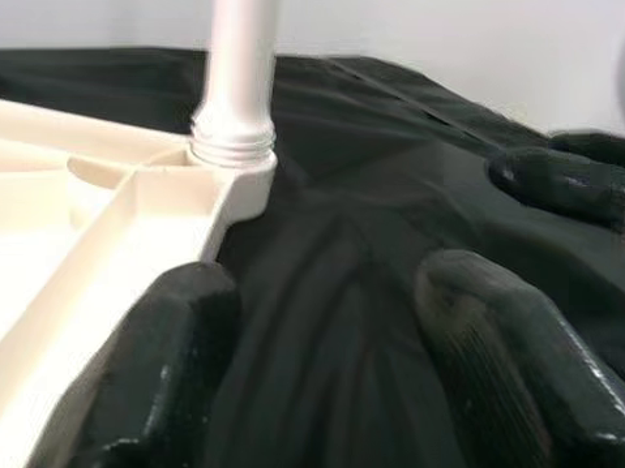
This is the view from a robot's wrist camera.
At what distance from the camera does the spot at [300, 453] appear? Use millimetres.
Approximately 176mm.
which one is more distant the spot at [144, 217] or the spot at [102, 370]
The spot at [144, 217] is further away.
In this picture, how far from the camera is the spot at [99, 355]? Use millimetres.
Its depth is about 64mm.
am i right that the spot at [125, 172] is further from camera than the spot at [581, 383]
Yes
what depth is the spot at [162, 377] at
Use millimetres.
The depth is 61mm.
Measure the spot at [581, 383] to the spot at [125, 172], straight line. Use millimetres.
Around 225mm.
